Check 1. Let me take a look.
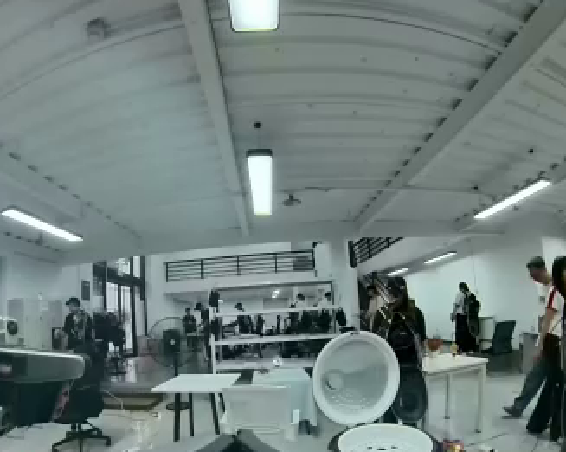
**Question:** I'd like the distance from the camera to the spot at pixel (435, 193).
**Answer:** The distance between the lens and the spot at pixel (435, 193) is 3.48 m.

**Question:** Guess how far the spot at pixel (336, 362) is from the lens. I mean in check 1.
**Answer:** Relative to the camera, the spot at pixel (336, 362) sits at a depth of 0.65 m.

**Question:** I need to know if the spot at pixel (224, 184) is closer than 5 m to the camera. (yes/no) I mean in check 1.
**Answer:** Yes

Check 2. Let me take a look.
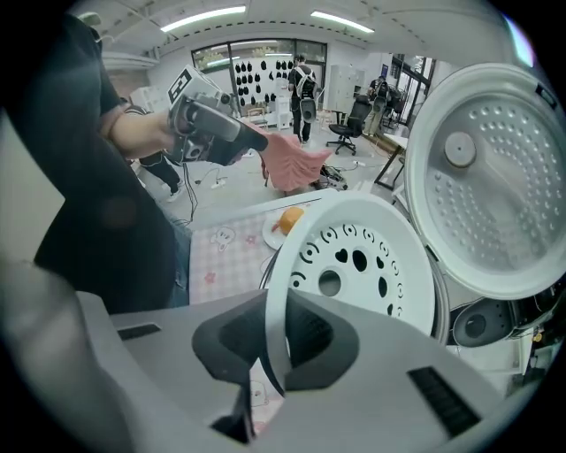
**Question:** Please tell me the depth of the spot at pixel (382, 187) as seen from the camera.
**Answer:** The depth of the spot at pixel (382, 187) is 1.70 m.

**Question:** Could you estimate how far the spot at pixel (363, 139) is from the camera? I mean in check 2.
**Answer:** The spot at pixel (363, 139) sits 2.75 m from the camera.

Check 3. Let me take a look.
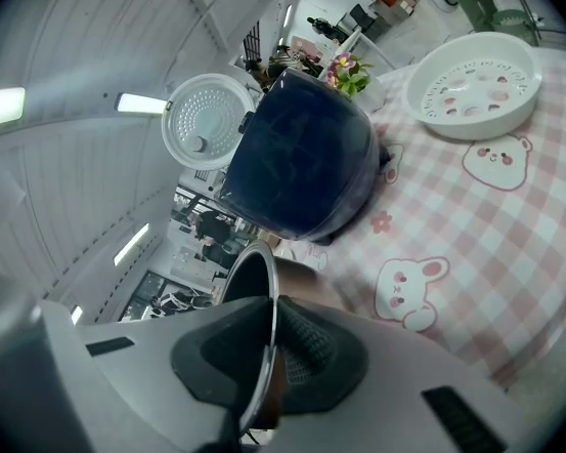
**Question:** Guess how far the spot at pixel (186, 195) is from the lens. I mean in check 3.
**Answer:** The spot at pixel (186, 195) is at a depth of 4.00 m.

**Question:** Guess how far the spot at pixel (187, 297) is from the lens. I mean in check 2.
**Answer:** Looking through the camera, the spot at pixel (187, 297) is about 0.32 m away.

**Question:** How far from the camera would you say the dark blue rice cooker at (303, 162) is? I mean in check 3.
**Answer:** From where the picture was taken, the dark blue rice cooker at (303, 162) is about 0.16 m away.

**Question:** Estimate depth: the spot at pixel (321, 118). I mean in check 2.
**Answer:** The depth of the spot at pixel (321, 118) is 2.98 m.

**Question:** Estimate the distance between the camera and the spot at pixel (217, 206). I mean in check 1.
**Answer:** The spot at pixel (217, 206) is at a depth of 3.47 m.

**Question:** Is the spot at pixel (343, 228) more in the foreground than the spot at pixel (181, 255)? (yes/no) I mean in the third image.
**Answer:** Yes

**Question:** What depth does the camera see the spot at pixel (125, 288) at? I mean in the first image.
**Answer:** From where the picture was taken, the spot at pixel (125, 288) is about 3.78 m away.

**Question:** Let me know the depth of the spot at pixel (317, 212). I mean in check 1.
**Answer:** Measured from the camera, the spot at pixel (317, 212) is 4.16 m away.

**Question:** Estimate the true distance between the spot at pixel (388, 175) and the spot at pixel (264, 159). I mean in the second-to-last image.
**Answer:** Measured point to point, the spot at pixel (388, 175) and the spot at pixel (264, 159) are 2.07 m apart.

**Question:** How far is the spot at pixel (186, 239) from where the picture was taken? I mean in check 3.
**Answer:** The depth at the spot at pixel (186, 239) is 4.30 m.

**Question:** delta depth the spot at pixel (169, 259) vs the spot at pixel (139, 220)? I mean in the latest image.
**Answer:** The additional distance from the camera to the spot at pixel (169, 259), beyond the spot at pixel (139, 220), is 1.09 m.

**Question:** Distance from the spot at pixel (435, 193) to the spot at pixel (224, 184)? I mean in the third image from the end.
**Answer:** The distance separating the spot at pixel (224, 184) and the spot at pixel (435, 193) is roughly 2.73 m.

